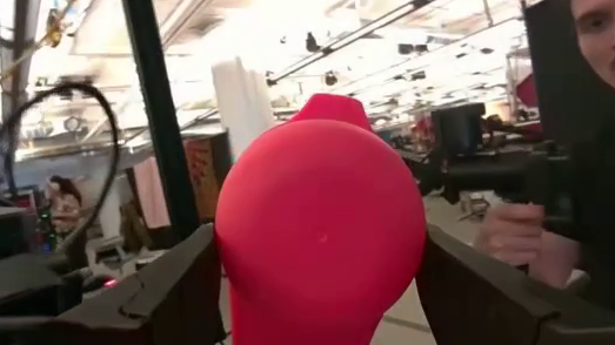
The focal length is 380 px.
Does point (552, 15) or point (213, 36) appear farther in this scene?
point (213, 36)

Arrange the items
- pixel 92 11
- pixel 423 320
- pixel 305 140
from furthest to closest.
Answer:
pixel 92 11
pixel 423 320
pixel 305 140

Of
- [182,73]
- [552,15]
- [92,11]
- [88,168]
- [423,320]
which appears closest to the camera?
[552,15]

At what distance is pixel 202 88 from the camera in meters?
4.61

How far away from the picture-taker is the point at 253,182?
9.1 cm

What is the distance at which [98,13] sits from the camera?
321.5 cm

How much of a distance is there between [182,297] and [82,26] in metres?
4.04

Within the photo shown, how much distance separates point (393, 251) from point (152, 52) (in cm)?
54.8

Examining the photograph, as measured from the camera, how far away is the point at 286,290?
0.09m

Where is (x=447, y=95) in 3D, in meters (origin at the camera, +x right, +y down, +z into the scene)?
(1.706, -0.945, 4.793)

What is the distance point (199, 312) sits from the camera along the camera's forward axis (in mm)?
83

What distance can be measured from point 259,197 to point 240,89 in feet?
14.53

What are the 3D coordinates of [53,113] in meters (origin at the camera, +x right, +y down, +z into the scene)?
(-2.899, -0.678, 4.141)

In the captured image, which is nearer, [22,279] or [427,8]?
[22,279]

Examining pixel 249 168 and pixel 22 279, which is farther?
pixel 22 279

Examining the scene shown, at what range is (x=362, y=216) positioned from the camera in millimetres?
89

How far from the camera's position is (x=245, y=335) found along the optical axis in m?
0.10

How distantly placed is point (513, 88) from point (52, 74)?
16.141 feet

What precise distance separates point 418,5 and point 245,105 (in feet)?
7.53

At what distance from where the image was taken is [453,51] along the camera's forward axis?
4.65 m

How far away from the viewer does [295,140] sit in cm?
9.2

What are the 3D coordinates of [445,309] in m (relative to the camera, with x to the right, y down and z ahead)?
(0.031, 0.031, 0.089)

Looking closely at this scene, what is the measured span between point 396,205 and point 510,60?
16.403ft
